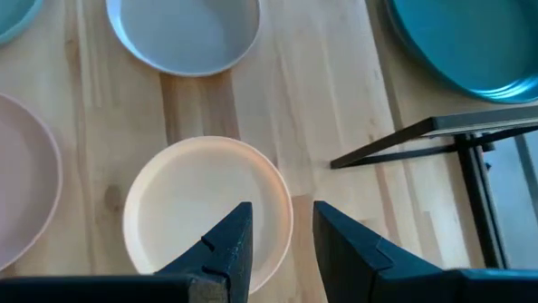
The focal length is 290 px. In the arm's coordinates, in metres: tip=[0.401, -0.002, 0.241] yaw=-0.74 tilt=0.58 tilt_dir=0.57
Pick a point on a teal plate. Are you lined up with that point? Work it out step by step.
Teal plate: pixel (474, 37)
Where the gripper would land: (230, 221)
Error right in the picture ≈ 0.211 m
Error up in the picture ≈ 0.167 m
Picture right, in the arm's axes = (cos(yaw), sin(yaw)) = (cos(-0.74), sin(-0.74)) = (0.738, -0.674)
Picture up, in the arm's axes = (-sin(yaw), cos(yaw)) = (0.674, 0.738)
Move = error right × picture right + error up × picture up = 0.211 × (0.738, -0.674) + 0.167 × (0.674, 0.738) = (0.268, -0.019) m
New position = tip + move = (0.401, -0.002) + (0.268, -0.019) = (0.669, -0.021) m
Distance to move = √(0.268² + (-0.019)²) = 0.269 m
Lined up (within 0.02 m)? 0.269 ≥ 0.02, so no
